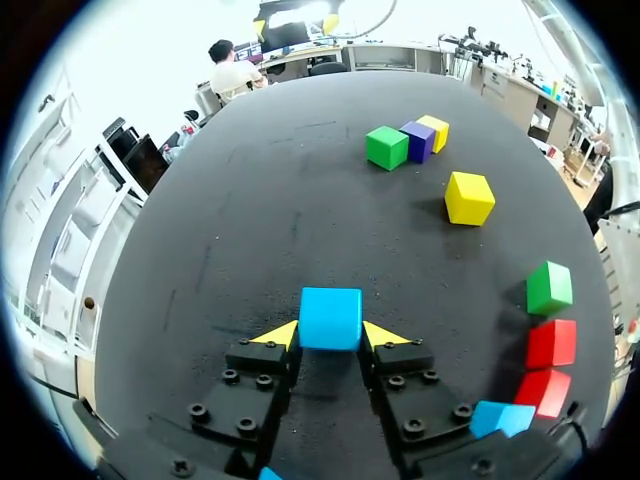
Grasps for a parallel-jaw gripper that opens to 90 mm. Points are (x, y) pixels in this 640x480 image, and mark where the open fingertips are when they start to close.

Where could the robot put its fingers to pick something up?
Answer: [[359, 145], [437, 162]]

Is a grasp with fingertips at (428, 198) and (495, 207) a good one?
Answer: Yes

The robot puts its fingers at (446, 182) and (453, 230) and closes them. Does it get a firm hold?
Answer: Yes

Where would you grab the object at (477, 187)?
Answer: [[439, 181], [488, 234]]

